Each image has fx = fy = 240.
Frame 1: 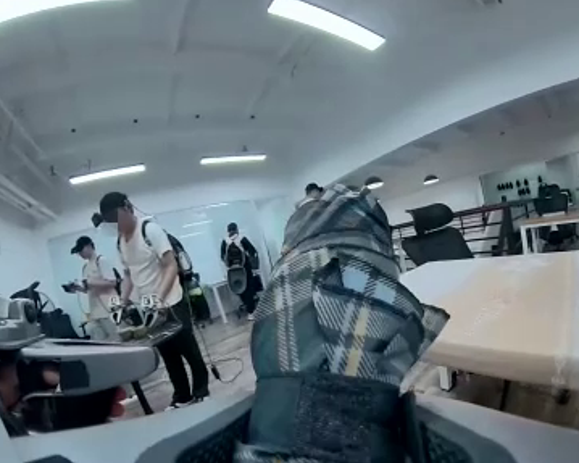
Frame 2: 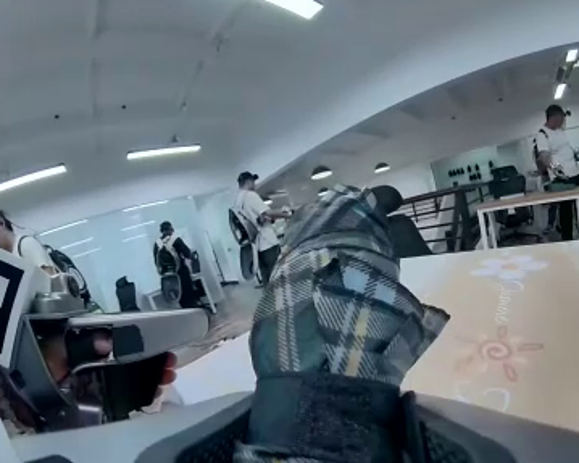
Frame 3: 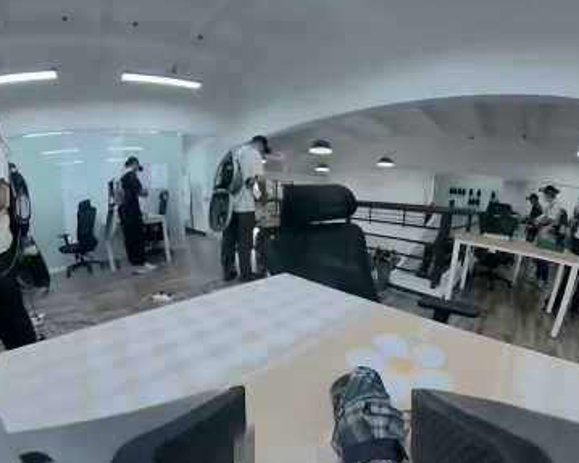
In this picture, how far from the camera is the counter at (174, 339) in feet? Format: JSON {"value_ft": 1.4}
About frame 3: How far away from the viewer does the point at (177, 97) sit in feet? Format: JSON {"value_ft": 15.7}
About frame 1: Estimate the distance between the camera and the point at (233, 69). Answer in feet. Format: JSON {"value_ft": 12.2}
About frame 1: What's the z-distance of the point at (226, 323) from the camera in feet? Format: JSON {"value_ft": 13.9}
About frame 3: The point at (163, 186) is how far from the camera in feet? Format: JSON {"value_ft": 16.2}
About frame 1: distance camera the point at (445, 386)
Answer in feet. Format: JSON {"value_ft": 3.6}
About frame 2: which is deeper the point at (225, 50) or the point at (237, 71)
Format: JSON {"value": "point at (237, 71)"}
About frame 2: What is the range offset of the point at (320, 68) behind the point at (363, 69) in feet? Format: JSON {"value_ft": 1.6}
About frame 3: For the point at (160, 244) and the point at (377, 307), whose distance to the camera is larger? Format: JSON {"value": "point at (160, 244)"}
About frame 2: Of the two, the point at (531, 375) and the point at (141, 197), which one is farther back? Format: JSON {"value": "point at (141, 197)"}
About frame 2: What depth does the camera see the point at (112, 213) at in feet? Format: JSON {"value_ft": 14.9}
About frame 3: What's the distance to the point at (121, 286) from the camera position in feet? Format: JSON {"value_ft": 9.6}
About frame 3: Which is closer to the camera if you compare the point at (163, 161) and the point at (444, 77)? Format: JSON {"value": "point at (444, 77)"}
